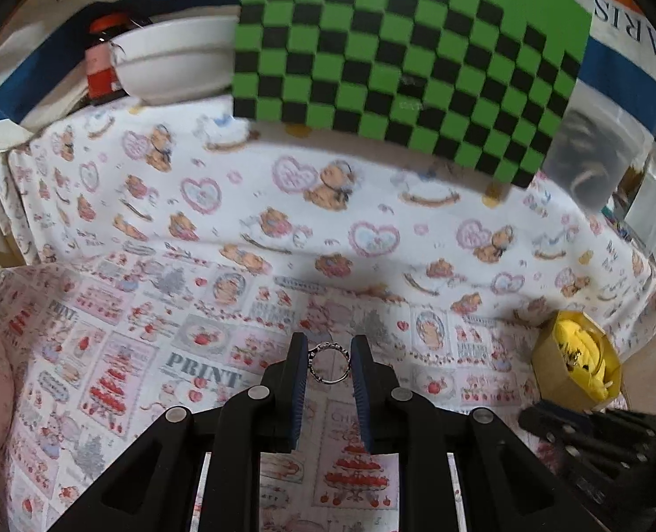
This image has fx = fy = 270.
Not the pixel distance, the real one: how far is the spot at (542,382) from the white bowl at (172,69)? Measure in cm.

about 38.5 cm

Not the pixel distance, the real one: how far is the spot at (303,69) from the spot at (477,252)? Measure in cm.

about 17.1 cm

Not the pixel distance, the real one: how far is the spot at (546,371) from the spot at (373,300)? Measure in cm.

about 18.8 cm

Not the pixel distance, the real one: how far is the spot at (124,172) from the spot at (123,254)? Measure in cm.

about 9.2 cm

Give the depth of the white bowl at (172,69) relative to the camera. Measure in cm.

about 11.3 cm

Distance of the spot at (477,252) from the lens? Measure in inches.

about 7.3 in

